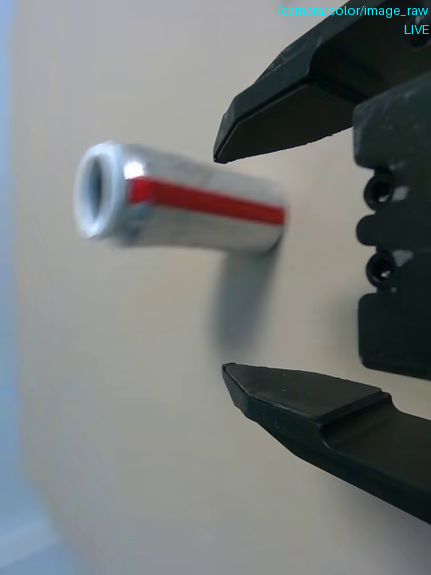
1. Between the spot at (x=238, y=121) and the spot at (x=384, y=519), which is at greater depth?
the spot at (x=384, y=519)
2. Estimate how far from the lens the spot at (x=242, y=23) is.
244 mm or so.
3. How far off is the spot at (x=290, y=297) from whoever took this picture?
About 214 mm.
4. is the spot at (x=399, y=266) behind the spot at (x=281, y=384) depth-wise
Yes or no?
No.
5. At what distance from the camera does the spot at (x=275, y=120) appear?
About 97 mm from the camera.
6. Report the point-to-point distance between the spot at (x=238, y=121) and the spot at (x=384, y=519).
roughly 185 mm
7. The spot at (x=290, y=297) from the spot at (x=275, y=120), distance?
It comes to 131 mm.
